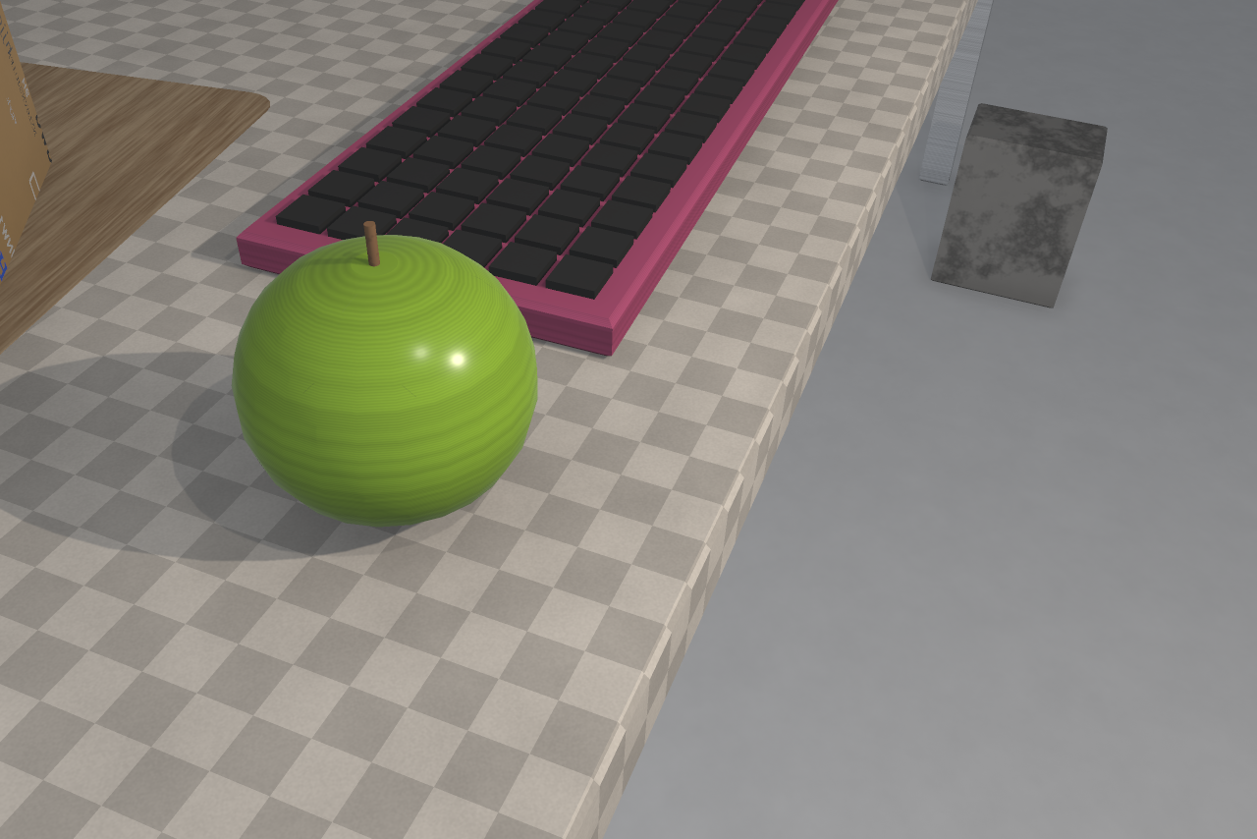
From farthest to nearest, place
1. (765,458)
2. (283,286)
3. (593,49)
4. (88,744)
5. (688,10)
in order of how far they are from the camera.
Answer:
(688,10) → (593,49) → (765,458) → (283,286) → (88,744)

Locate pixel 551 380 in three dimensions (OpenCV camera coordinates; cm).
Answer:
(-2.3, -1.1, 32.7)

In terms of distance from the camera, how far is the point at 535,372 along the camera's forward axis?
267 millimetres

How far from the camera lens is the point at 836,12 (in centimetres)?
57.0

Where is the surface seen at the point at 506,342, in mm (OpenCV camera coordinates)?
(-28, -18, 253)

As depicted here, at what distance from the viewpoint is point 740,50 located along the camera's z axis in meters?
0.48

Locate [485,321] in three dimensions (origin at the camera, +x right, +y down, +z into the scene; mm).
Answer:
(-32, -22, 250)

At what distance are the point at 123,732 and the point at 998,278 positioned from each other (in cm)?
160.2

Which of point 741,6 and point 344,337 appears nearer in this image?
point 344,337

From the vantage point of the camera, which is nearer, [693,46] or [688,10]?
[693,46]

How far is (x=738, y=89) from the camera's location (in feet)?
1.48

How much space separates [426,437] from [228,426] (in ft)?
0.30

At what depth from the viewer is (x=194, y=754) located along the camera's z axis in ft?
0.75

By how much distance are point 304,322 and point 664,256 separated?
0.15 metres

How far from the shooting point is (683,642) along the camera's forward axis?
27.8 centimetres

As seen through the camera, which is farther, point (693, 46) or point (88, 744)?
point (693, 46)

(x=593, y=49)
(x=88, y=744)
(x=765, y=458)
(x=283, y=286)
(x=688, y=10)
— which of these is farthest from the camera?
(x=688, y=10)

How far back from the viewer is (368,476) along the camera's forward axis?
0.795ft

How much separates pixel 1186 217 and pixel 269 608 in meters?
1.98

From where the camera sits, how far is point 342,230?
355mm

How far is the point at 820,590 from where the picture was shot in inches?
47.95

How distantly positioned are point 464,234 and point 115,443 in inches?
4.80
